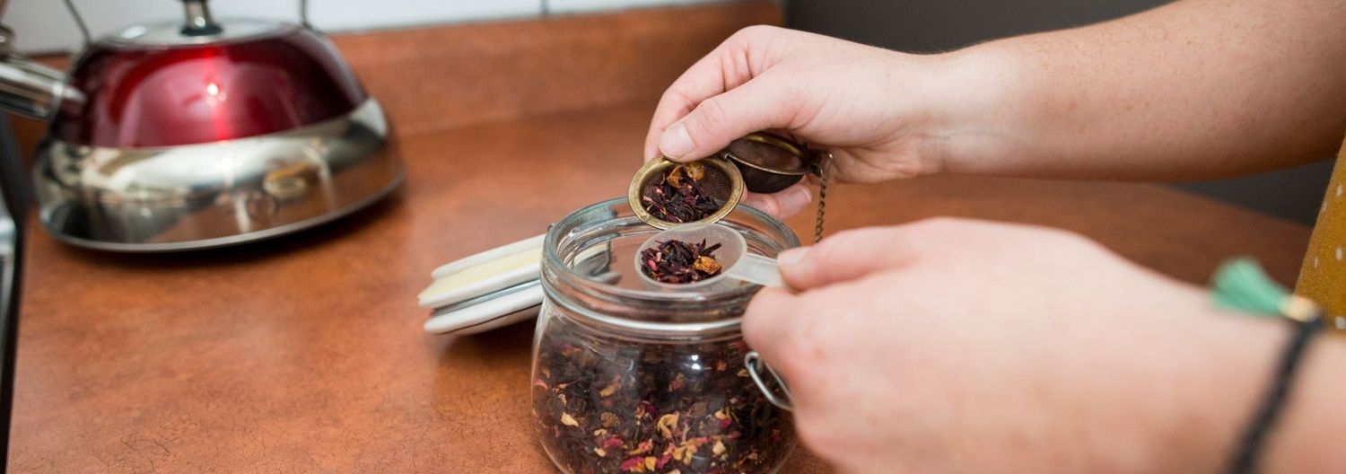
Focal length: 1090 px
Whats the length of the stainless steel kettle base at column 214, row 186 19.8 cm
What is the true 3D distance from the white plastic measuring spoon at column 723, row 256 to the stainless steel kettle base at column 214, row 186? 30.9 cm
